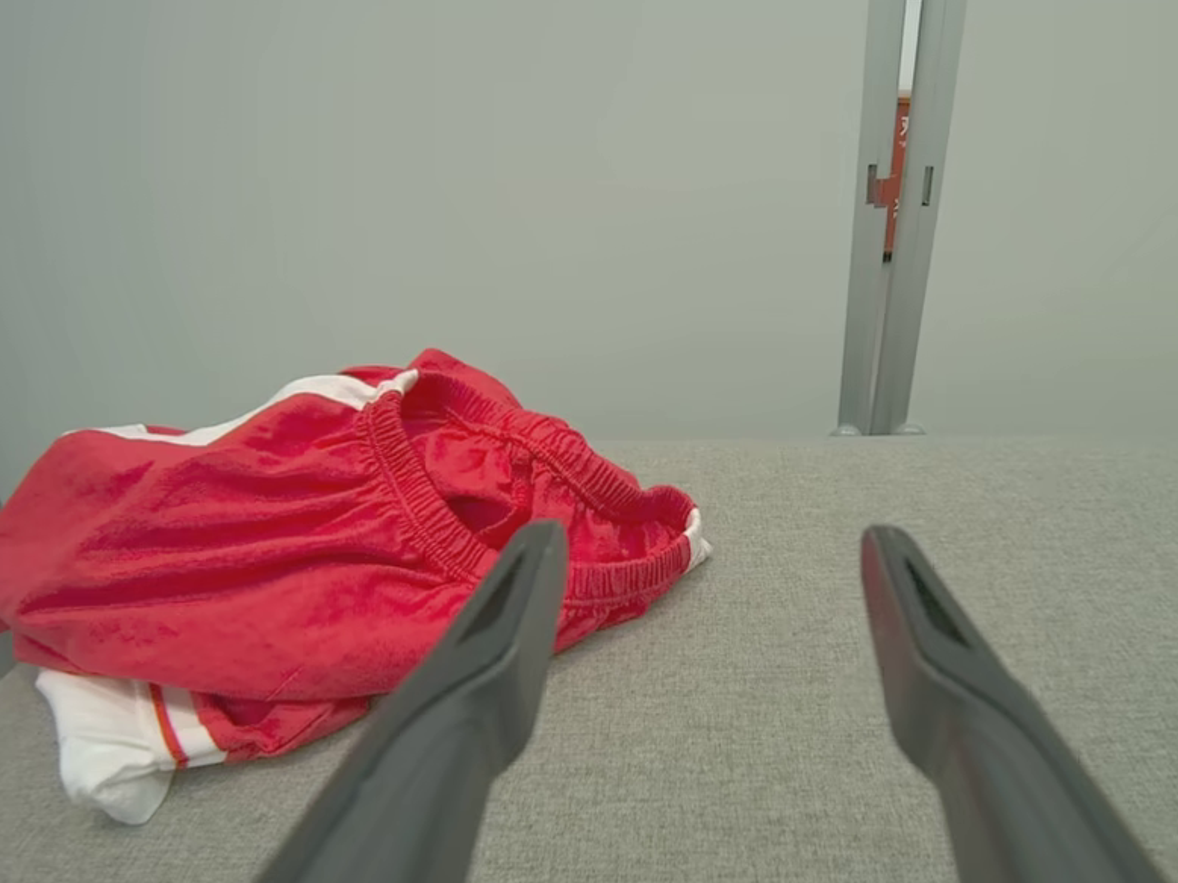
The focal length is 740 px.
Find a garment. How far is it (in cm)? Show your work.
Pixel: (299, 564)
Edge pixels: (25, 662), (577, 431)
Apparent span = sqrt((577 - 25)^2 + (662 - 431)^2) = 598 px
Actual span ≈ 23.1 cm
Depth = focal length * actual span / apparent span = 740 * 23.1 / 598 = 28.6 cm
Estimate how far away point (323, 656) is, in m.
0.252
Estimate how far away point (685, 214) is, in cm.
69.6
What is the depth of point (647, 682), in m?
0.278
